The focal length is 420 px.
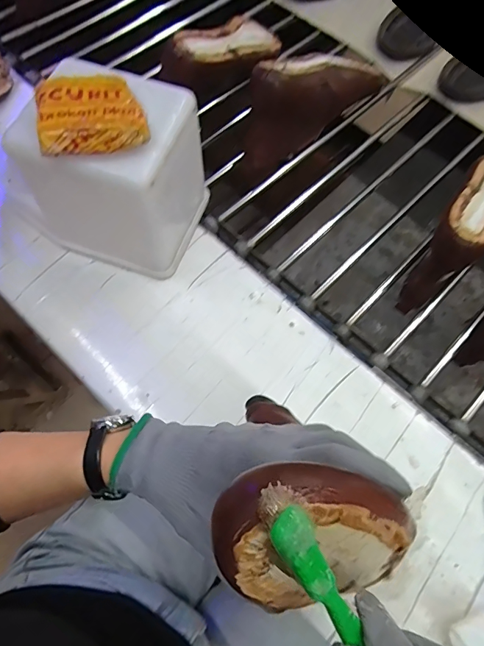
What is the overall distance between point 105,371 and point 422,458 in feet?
1.165

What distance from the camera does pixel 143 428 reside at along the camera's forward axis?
0.908 ft

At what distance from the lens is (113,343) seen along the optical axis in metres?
0.483

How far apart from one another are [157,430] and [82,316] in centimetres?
26.5

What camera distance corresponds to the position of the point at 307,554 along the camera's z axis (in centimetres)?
15.7

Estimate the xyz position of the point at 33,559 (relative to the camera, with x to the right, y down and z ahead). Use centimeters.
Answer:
(-23.0, 26.1, 46.6)

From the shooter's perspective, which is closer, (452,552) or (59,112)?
(59,112)

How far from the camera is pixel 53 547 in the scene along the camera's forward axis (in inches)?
18.53

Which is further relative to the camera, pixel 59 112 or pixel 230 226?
pixel 230 226

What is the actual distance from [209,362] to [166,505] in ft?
0.783

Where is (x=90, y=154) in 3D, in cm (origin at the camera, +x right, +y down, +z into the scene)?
(-13.4, -14.9, 37.2)

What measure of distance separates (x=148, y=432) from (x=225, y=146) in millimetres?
509

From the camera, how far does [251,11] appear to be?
0.796 m

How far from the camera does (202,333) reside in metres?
0.491

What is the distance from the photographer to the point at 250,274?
52.2 cm

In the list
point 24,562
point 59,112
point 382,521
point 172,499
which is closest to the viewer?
point 382,521

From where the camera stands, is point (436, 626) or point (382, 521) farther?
point (436, 626)

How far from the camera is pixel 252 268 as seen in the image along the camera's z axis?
526mm

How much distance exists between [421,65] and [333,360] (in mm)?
602

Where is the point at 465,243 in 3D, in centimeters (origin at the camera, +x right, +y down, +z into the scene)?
(25.9, -9.2, 49.0)

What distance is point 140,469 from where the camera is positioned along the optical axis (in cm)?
25.4

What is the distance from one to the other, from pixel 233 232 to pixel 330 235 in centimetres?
27.8

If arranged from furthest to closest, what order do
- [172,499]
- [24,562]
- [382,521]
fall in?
1. [24,562]
2. [172,499]
3. [382,521]
